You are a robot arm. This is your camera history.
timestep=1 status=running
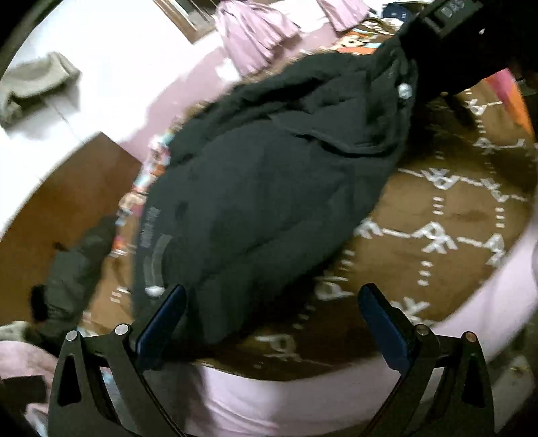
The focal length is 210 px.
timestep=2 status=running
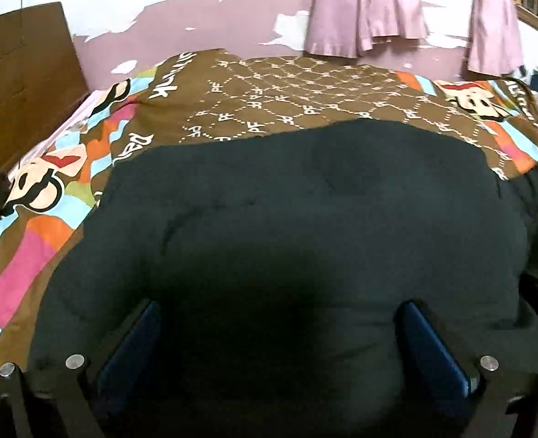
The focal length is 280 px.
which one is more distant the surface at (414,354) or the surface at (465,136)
the surface at (465,136)
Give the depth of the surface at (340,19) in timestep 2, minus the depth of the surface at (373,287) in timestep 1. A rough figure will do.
719 millimetres
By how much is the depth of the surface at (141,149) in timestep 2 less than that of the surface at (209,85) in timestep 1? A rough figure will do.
569 millimetres
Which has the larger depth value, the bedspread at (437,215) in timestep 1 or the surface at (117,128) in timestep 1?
the surface at (117,128) in timestep 1
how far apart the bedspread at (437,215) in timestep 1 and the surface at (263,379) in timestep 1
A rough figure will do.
202 millimetres
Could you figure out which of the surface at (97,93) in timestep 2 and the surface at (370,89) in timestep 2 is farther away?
the surface at (97,93) in timestep 2
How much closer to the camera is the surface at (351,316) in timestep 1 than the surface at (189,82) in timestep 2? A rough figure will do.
543 millimetres
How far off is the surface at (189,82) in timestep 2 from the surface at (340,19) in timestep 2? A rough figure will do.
611 millimetres
